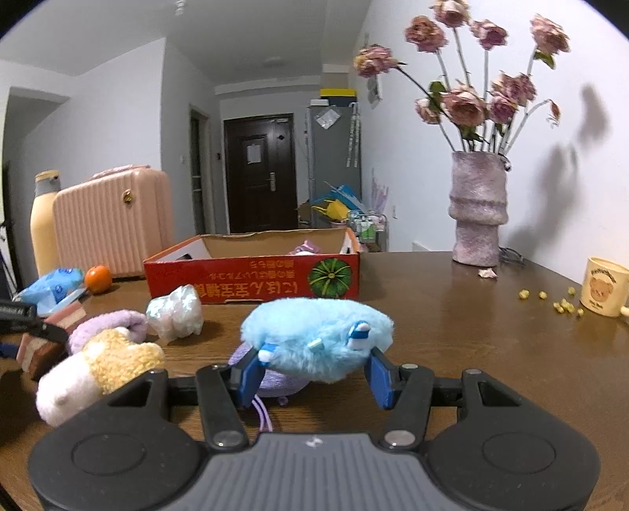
From the lens, the spot at x=172, y=94 is about 2.37 m away.
From the lens, the spot at x=414, y=211 is about 1.51 m away.
From the lens, the spot at x=424, y=364 is about 0.26 m away.
From the lens, the spot at x=389, y=337 is about 0.13 m away.
From the lens, the spot at x=105, y=140 is about 2.20 m away.
From the lens, the spot at x=172, y=149 is about 2.60 m away.
